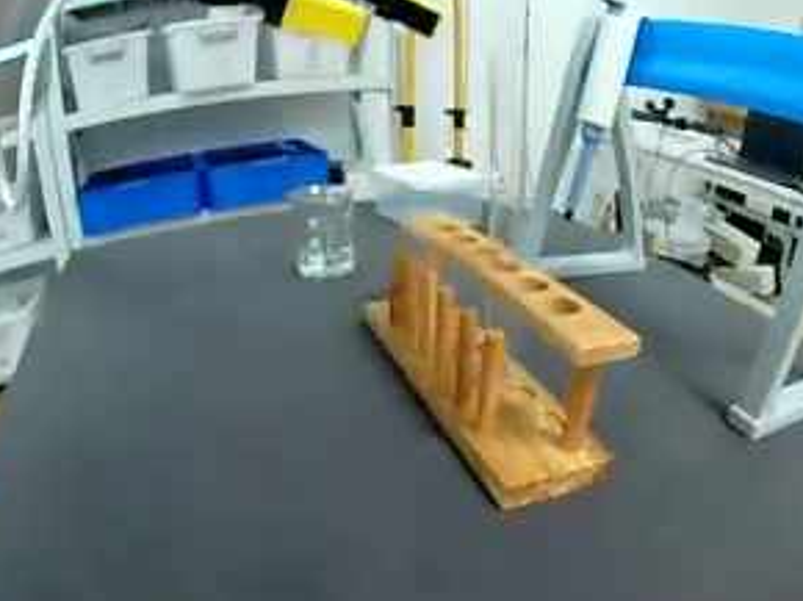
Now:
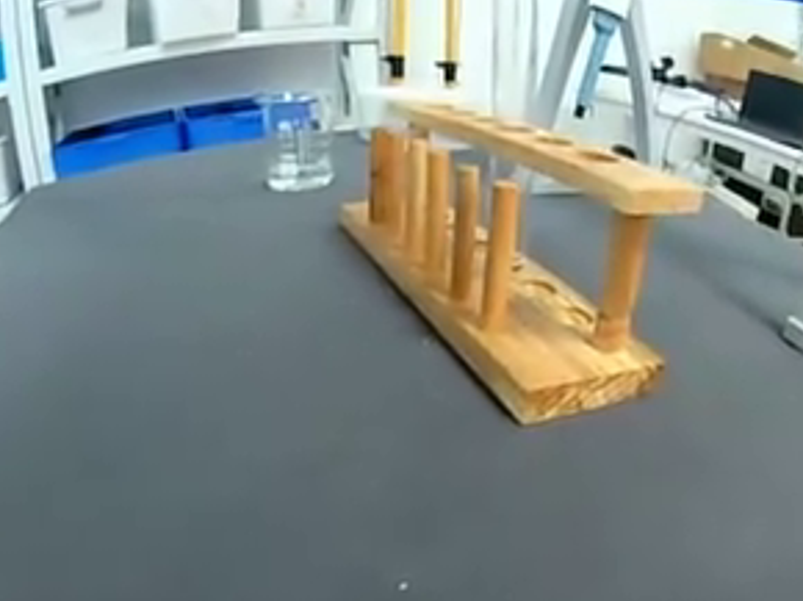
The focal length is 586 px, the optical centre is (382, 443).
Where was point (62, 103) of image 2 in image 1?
[83, 144]
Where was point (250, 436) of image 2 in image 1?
[308, 518]
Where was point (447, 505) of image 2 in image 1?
[447, 571]
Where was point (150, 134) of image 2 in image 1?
[172, 182]
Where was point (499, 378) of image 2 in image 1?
[487, 474]
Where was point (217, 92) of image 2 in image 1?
[234, 136]
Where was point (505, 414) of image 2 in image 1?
[490, 501]
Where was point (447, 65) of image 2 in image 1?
[456, 112]
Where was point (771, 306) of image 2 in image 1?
[720, 390]
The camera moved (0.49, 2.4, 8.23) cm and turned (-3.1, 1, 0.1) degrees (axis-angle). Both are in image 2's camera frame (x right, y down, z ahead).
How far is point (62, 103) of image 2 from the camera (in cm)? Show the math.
In image 1: (83, 144)
Lens distortion: too large to triangulate
Depth by eye ≈ 175.0 cm
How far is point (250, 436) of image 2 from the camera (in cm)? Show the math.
In image 1: (308, 518)
Lens distortion: small
With the camera's turn undone = (308, 518) rotated by (3.1, -1, -0.1) degrees = (298, 486)
Disparity in y = 486 - 436 = 50 px
Pixels from centre = 486 - 443 = 43 px
Depth = (focal length × move down - pixels from centre × move ahead) / disparity = (586 × 2.4 - 43 × 8.23) / 50 = (1406.4 - 353.89) / 50 = 1052.51 / 50 = 21.1 cm
